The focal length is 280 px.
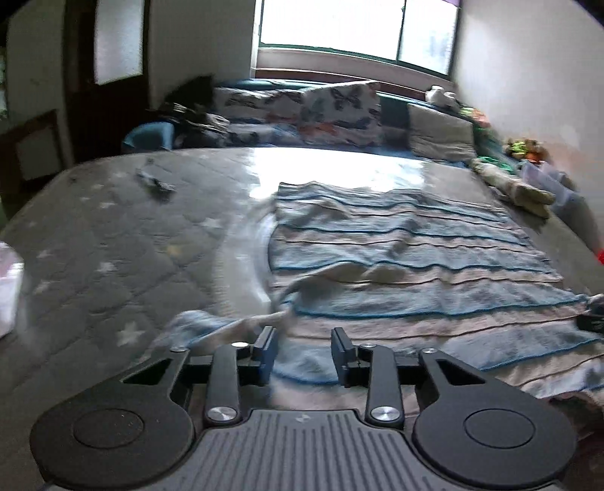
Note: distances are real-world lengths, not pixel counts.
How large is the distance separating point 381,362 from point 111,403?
0.281ft

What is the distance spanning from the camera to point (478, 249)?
319 mm

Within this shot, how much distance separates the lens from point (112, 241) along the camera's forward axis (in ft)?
0.929

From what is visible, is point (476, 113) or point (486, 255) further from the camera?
point (476, 113)

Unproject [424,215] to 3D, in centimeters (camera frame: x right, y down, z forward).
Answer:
(16.8, -7.2, 37.1)

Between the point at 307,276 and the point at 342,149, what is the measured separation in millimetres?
1595

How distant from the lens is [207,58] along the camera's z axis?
5.009 ft

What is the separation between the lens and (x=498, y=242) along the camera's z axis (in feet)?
1.112

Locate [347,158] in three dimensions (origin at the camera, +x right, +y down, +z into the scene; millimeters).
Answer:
(85, -221, 543)

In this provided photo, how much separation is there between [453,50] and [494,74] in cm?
75.7

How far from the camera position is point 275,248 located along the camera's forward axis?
0.285 m

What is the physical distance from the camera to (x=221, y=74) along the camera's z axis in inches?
64.27

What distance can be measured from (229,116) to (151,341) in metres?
1.790

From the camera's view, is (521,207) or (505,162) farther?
(505,162)

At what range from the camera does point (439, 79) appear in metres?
2.283

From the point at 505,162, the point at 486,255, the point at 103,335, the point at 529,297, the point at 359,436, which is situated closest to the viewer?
the point at 359,436

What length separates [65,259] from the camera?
25.1 cm

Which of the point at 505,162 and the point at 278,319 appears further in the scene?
the point at 505,162

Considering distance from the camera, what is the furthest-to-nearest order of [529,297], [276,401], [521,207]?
[521,207], [529,297], [276,401]

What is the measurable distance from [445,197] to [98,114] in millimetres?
2692

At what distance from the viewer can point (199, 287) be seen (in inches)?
9.63

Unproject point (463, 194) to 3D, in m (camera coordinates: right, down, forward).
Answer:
(0.308, -0.141, 0.482)

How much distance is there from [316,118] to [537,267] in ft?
5.665
